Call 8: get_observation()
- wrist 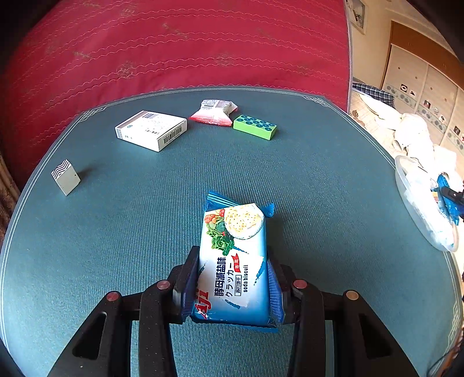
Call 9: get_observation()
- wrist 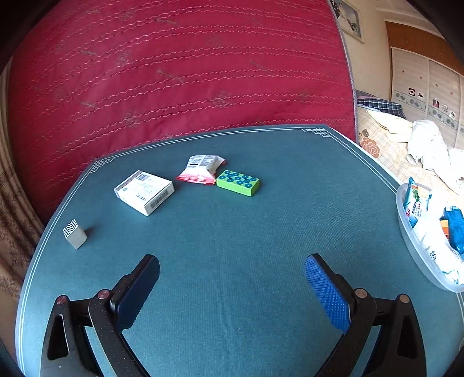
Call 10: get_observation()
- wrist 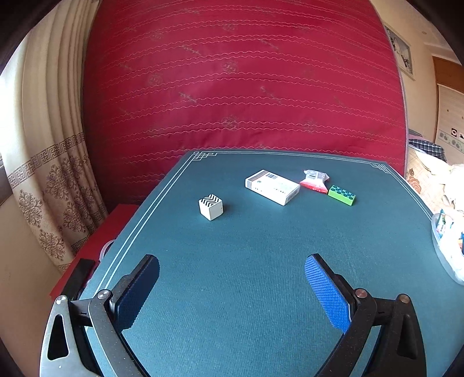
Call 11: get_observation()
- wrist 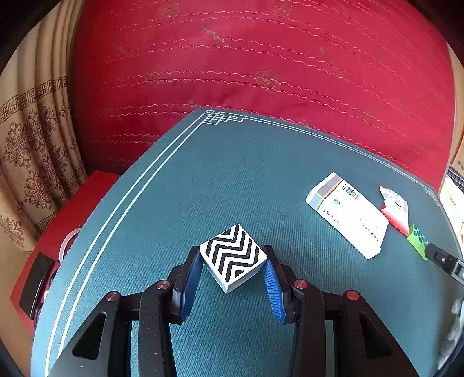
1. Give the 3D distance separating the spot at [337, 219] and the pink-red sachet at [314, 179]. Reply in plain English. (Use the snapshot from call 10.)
From the spot at [337, 219] to the pink-red sachet at [314, 179] it is 111 mm.
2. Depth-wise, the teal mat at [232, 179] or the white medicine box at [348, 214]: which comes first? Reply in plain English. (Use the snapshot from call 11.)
Of the teal mat at [232, 179] and the white medicine box at [348, 214], the camera is closer to the white medicine box.
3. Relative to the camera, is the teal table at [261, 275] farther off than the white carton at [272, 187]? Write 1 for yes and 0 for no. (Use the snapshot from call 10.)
0
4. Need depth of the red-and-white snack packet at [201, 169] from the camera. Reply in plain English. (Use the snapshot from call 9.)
The depth of the red-and-white snack packet at [201, 169] is 281 mm.
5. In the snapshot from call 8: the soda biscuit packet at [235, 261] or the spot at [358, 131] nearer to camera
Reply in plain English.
In the comparison between the soda biscuit packet at [235, 261] and the spot at [358, 131], the closer to the camera is the soda biscuit packet at [235, 261].
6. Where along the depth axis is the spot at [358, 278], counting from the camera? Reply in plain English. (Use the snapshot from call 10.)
The spot at [358, 278] has a depth from the camera of 194 mm.
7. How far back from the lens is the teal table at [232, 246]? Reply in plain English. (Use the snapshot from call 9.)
From where the picture was taken, the teal table at [232, 246] is about 199 mm away.
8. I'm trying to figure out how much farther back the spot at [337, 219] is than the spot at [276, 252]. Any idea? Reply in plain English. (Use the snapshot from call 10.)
Seen from the camera, the spot at [337, 219] lies further off than the spot at [276, 252] by about 44 mm.
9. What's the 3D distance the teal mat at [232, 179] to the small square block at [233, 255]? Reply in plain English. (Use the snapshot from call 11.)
Straight-line distance, the teal mat at [232, 179] to the small square block at [233, 255]: 118 mm.
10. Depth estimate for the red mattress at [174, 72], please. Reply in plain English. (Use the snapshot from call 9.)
The distance from the camera to the red mattress at [174, 72] is 449 mm.
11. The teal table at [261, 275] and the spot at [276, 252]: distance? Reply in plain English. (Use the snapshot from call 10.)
Straight-line distance, the teal table at [261, 275] to the spot at [276, 252]: 47 mm.
